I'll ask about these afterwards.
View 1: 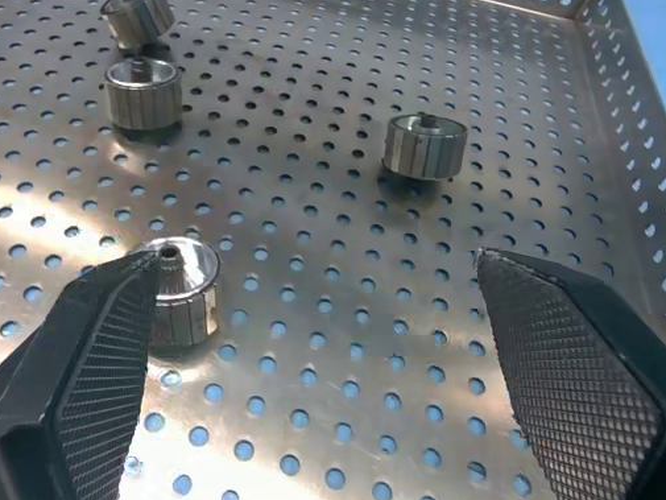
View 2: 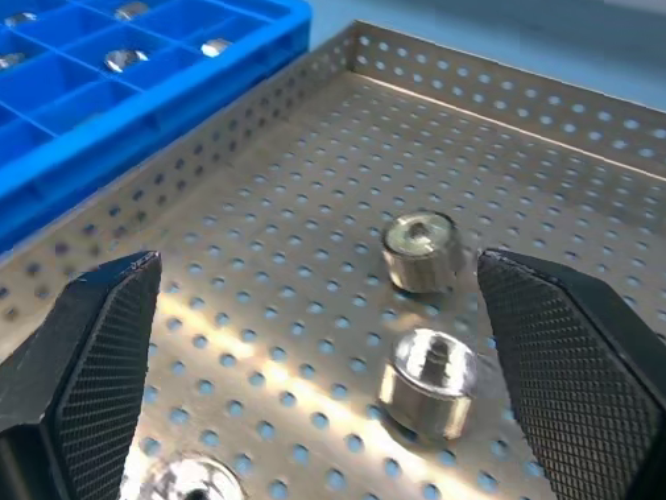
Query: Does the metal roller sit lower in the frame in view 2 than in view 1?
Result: yes
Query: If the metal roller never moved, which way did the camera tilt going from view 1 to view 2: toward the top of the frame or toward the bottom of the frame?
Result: toward the top of the frame
